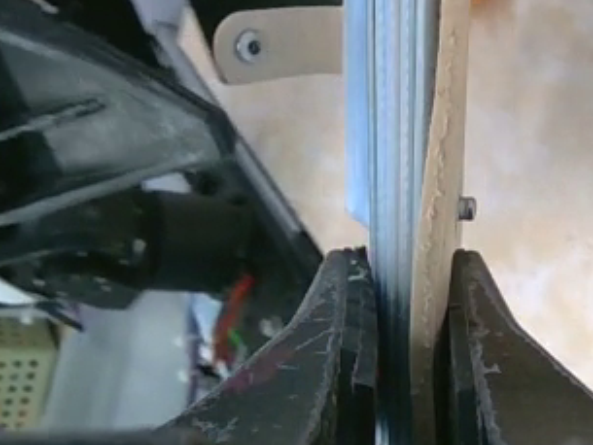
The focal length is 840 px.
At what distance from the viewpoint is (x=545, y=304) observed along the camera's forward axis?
1.068 feet

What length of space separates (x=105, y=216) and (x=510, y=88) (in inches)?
9.22

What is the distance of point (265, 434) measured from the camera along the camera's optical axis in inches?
2.94

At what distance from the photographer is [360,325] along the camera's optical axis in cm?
10.7

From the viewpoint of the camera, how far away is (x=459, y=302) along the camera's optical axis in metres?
0.113

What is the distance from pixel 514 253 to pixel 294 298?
18.1cm

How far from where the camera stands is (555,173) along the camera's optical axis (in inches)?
12.77

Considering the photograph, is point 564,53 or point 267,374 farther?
point 564,53

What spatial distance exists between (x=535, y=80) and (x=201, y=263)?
10.10 inches

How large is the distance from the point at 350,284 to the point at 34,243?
0.370 meters

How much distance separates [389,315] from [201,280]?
432 mm

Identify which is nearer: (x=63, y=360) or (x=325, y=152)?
(x=325, y=152)

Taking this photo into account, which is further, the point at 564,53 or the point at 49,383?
the point at 49,383

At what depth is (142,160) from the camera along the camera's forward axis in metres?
0.239

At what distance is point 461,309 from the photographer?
110mm

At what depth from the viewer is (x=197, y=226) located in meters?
0.524

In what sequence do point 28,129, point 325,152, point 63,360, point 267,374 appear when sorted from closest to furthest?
1. point 267,374
2. point 28,129
3. point 325,152
4. point 63,360

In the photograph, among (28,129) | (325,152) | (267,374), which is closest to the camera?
(267,374)

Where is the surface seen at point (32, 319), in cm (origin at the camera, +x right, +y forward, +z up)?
(-26.4, 92.5, -9.7)

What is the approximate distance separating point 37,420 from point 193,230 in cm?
51.9

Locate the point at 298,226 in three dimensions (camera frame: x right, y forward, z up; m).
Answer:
(0.003, 0.516, -0.002)

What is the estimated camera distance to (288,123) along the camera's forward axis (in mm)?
541

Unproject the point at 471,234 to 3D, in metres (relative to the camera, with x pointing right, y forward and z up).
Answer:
(0.078, 0.369, -0.005)
